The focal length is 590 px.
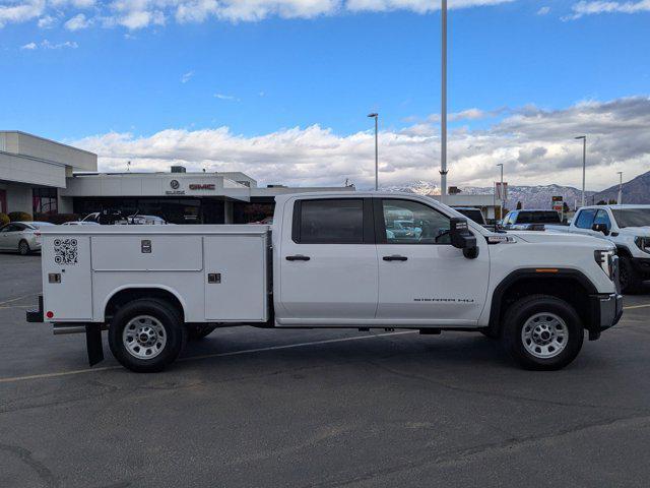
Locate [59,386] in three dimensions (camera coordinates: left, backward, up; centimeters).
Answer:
(281, -620, -151)

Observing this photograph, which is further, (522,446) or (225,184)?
(225,184)

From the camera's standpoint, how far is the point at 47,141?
5419 centimetres

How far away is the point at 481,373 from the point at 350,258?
6.39ft

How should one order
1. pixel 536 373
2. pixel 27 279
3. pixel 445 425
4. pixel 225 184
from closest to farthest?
1. pixel 445 425
2. pixel 536 373
3. pixel 27 279
4. pixel 225 184

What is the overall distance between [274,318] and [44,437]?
8.77ft

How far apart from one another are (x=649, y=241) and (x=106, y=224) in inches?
433

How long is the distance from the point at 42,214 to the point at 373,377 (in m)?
44.3

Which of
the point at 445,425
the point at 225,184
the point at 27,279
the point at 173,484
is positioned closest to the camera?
the point at 173,484

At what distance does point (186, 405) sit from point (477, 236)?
3.55 metres

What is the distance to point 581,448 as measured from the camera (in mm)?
4398

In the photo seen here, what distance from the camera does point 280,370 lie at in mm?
6781

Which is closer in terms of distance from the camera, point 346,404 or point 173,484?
point 173,484

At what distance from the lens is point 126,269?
6.52m

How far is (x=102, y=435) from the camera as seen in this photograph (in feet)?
15.8

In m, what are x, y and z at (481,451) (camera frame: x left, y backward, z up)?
(-1.17, -4.36, -1.55)

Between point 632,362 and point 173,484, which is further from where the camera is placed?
point 632,362

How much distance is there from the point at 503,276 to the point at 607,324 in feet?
4.21

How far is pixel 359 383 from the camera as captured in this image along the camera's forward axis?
244 inches

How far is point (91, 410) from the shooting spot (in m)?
5.46

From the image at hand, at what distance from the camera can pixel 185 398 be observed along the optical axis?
580 cm

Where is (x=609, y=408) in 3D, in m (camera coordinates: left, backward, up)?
(-2.58, -5.29, -1.48)

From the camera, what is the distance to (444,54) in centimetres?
1870
